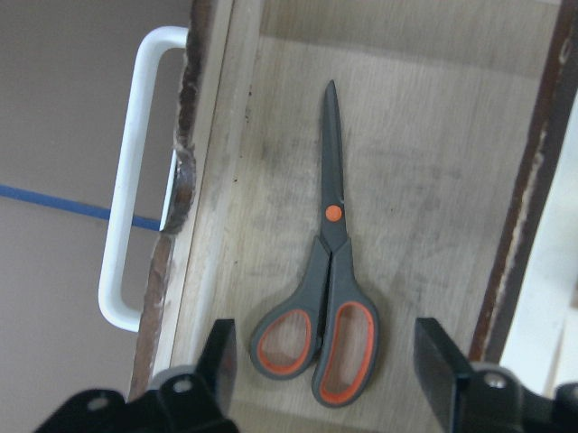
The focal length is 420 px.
distance from the surface at (x=180, y=136) to the surface at (x=413, y=186) is roughly 13.6 cm
From the lens, the surface at (x=413, y=186) is about 24.6 cm away.
Of the surface at (x=215, y=334) and the surface at (x=180, y=136), the one in front from the camera's view is the surface at (x=215, y=334).
The estimated depth of the surface at (x=251, y=124) from the camera is 24.8 cm.
In camera coordinates, the surface at (x=426, y=107) has a depth of 24.4 cm.
Taking depth into account, the surface at (x=251, y=124) and the surface at (x=215, y=334) are 14.3 cm apart.
Between the surface at (x=291, y=409) and the surface at (x=427, y=394), the greater distance from the camera belongs to the surface at (x=291, y=409).
